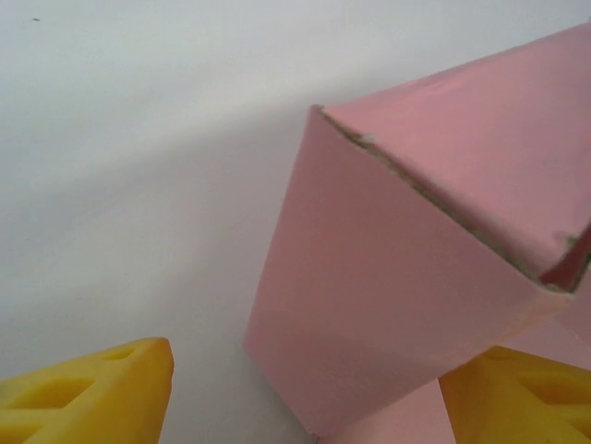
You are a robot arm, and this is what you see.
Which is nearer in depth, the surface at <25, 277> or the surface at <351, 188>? The surface at <351, 188>.
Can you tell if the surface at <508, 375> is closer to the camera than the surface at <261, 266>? Yes.
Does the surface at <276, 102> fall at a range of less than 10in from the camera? Yes.
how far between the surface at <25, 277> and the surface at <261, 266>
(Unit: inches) 3.5in.
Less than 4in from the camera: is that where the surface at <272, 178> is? No.
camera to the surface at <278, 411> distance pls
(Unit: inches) 5.3in.
